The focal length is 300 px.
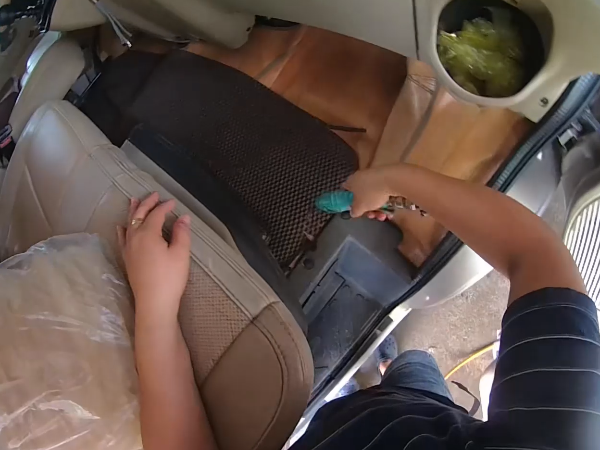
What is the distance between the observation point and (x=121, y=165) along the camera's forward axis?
0.36 metres

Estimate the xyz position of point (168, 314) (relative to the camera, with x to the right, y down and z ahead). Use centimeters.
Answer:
(-12.0, 7.7, 23.9)

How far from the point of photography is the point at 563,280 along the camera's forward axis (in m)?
0.16

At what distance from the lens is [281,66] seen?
715 mm

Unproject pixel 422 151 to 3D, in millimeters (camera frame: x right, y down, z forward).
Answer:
(217, -138, 490)

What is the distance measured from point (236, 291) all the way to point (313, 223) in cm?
42.0

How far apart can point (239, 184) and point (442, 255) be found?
479 mm

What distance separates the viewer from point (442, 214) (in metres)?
0.30

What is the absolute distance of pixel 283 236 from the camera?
67.4 centimetres

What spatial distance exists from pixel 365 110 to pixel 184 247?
22.73 inches

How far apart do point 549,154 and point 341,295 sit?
649mm

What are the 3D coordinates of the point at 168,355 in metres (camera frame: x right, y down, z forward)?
(-0.121, 0.114, 0.230)

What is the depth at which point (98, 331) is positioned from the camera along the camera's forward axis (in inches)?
8.72

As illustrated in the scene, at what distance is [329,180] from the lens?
0.71 metres

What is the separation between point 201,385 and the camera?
0.855ft

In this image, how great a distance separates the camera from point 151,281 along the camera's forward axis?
0.783ft

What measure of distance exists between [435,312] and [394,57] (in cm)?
103.9

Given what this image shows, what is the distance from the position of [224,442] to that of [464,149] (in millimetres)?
551
